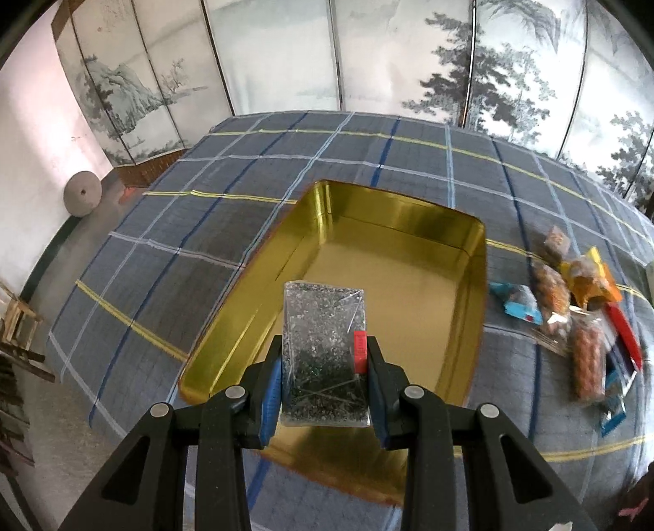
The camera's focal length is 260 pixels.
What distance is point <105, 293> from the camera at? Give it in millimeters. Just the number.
263
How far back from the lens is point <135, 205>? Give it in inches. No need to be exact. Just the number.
15
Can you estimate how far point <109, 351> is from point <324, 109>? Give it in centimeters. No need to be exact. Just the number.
109
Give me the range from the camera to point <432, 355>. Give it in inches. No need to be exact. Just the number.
7
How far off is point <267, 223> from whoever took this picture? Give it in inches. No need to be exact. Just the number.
12
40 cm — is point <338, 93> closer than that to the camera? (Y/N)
N
